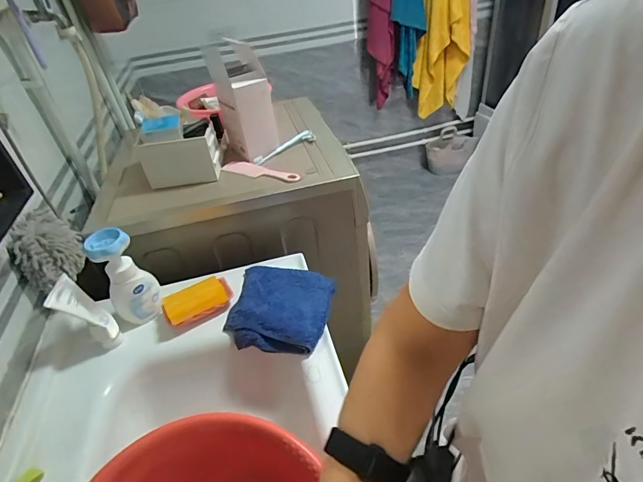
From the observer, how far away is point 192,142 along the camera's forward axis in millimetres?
851

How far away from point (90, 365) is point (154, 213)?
31.1cm

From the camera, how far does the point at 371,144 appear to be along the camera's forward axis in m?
2.587

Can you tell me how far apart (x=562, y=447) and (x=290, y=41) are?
200.2 centimetres

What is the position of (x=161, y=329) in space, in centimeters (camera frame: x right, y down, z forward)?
(-30.5, 16.9, 73.8)

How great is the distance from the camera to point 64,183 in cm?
95.8

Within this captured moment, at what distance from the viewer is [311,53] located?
201.8cm

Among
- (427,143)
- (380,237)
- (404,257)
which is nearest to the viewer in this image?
(404,257)

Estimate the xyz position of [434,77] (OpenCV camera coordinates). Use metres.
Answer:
(0.672, -0.969, 2.295)

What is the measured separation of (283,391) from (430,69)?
82.80 inches

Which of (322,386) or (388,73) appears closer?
(322,386)

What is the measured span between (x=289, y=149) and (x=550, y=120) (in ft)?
2.793

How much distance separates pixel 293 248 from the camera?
1013 mm

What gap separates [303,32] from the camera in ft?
6.193

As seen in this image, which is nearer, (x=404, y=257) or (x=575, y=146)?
(x=575, y=146)

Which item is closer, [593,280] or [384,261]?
[593,280]

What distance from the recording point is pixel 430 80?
2.301 metres

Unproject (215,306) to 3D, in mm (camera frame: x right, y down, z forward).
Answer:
(-202, 123, 734)

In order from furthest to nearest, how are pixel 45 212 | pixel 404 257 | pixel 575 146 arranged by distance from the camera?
pixel 404 257
pixel 45 212
pixel 575 146

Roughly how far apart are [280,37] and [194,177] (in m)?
1.234

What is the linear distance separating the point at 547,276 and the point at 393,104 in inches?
94.29

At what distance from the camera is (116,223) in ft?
2.631

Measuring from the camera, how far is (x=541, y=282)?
22.9 centimetres
